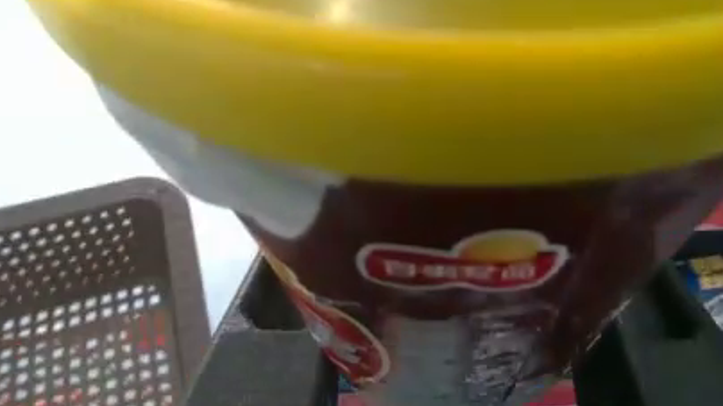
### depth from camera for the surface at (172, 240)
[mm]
358

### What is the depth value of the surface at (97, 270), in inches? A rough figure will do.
16

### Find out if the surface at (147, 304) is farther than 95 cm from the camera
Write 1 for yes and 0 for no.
0

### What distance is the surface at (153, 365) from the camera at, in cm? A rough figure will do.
39

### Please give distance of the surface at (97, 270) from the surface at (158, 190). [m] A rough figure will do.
0.08

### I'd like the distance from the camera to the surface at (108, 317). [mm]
407

